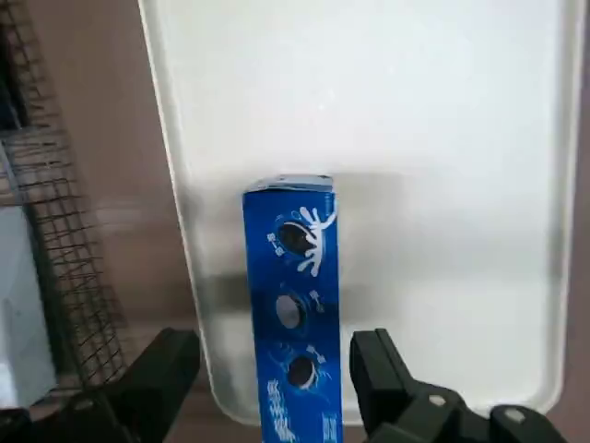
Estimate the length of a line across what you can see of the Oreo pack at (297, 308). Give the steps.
Actual size ≈ 5.1 cm
Opposite edges: (252, 310), (338, 308)
Size in the image = √((338 − 252)² + (310 − 308)²) = 86 px
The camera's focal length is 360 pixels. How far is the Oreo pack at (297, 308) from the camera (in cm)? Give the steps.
Distance from the camera = focal length × actual size ÷ size in the image = 360 × 5.1 ÷ 86 = 21.3 cm
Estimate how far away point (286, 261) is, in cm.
19.9
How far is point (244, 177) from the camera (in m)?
0.26
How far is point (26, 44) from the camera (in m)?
0.25
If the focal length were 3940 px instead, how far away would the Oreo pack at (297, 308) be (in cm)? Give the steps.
Distance from the camera = focal length × actual size ÷ size in the image = 3940 × 5.1 ÷ 86 = 233.7 cm
